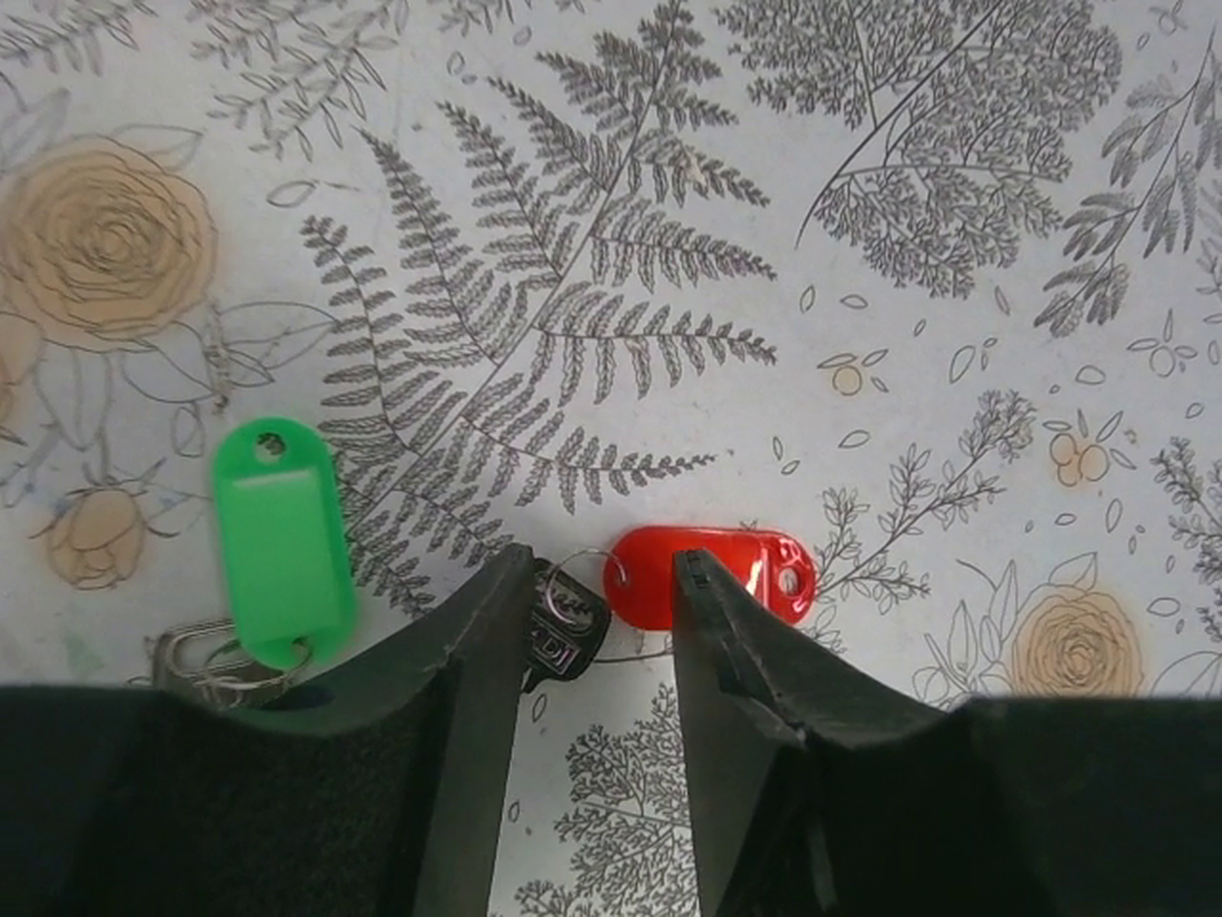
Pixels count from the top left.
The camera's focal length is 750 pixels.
### I need the width of the green key located at [273, 476].
0.022 m.

### The green key located at [273, 476] — how long is it?
Options: 0.048 m | 0.029 m
0.048 m

### The red tag located at [766, 562] is how far from the green key located at [273, 476]?
Options: 0.200 m | 0.104 m | 0.387 m
0.104 m

### camera to the red tag located at [766, 562] distance pls
Options: 0.077 m | 0.113 m | 0.164 m
0.164 m

